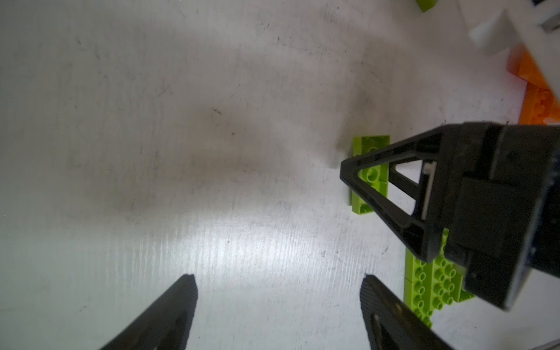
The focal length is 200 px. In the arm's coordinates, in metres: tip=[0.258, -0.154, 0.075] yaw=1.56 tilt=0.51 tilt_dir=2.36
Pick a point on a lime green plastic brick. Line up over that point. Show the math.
Lime green plastic brick: at (374, 175)
Going straight down, the gripper lands at: (249, 234)
Offset right in the image ≈ 0.101 m
Offset up in the image ≈ 0.042 m
Image right, in the arm's axes = (cos(yaw), sin(yaw)) = (cos(1.56), sin(1.56)) = (0.011, 1.000)
Image up, in the arm's axes = (-sin(yaw), cos(yaw)) = (-1.000, 0.011)
Move = offset right × image right + offset up × image up = 0.101 × (0.011, 1.000) + 0.042 × (-1.000, 0.011) = (-0.041, 0.101) m
Target = tip + move = (0.258, -0.154) + (-0.041, 0.101) = (0.217, -0.053) m
Length of the move = √((-0.041)² + 0.101²) = 0.109 m
Lined up before the move (within 0.02 m)? 0.109 ≥ 0.02, so no
